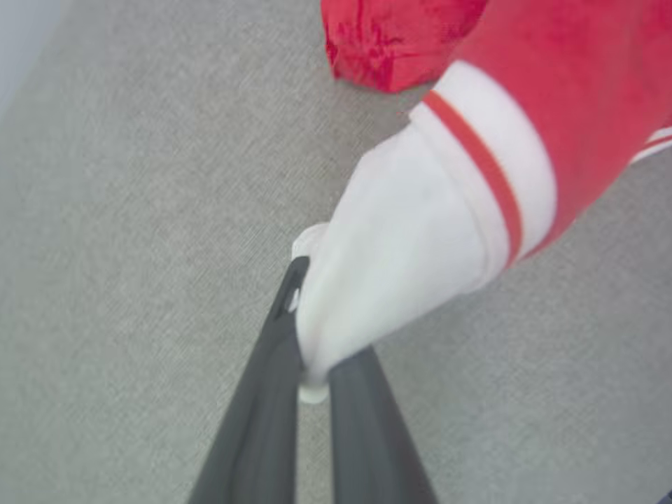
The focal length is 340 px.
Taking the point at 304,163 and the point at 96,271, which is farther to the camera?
the point at 96,271

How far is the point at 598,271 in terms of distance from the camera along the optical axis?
0.169 m

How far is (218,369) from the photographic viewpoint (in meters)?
0.200

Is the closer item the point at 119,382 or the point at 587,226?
the point at 587,226

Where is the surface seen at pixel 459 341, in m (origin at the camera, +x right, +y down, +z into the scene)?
(0.063, 0.046, 0.178)

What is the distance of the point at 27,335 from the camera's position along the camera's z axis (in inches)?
9.22

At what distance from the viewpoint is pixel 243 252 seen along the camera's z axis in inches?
7.74

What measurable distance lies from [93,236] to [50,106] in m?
0.113

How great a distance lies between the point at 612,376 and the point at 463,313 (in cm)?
8.0

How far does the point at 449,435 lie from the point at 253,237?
0.491 ft

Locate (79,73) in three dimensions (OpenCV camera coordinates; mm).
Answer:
(-186, -130, 235)

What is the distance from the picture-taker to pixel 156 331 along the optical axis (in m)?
0.208

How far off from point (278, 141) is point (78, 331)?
7.20 inches

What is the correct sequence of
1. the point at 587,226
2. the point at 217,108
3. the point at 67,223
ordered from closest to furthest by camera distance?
the point at 587,226
the point at 217,108
the point at 67,223

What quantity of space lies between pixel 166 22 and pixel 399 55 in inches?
6.22

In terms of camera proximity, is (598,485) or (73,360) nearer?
(598,485)

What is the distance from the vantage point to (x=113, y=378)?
215 millimetres

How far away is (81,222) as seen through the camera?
224mm

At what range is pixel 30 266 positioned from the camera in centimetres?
23.6

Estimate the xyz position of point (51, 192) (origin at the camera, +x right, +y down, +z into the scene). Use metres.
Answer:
(-0.202, -0.042, 0.234)

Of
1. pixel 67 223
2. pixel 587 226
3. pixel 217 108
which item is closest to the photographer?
pixel 587 226

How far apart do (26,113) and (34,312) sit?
0.154 m

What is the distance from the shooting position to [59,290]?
0.746 feet
